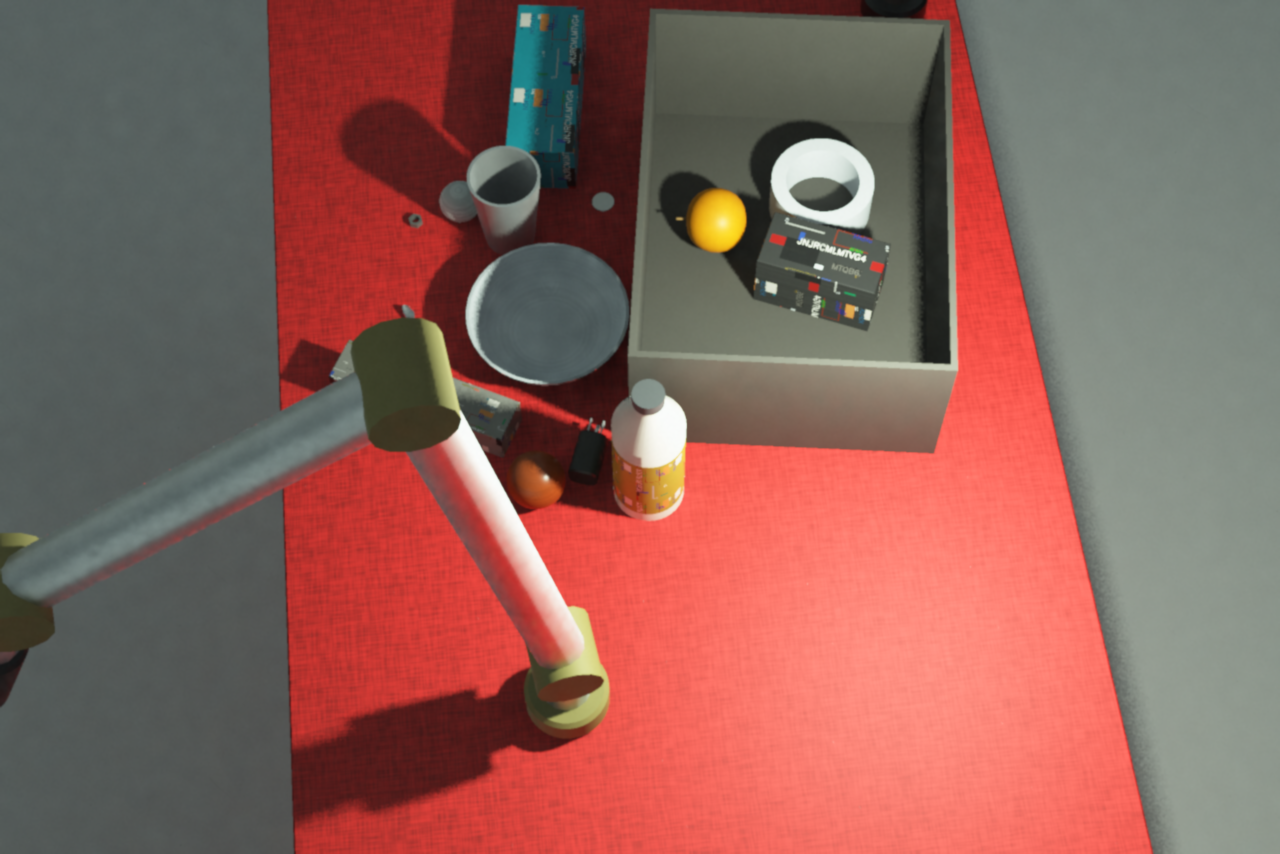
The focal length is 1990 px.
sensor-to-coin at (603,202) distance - 2.1m
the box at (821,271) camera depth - 2.0m
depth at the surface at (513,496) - 1.9m
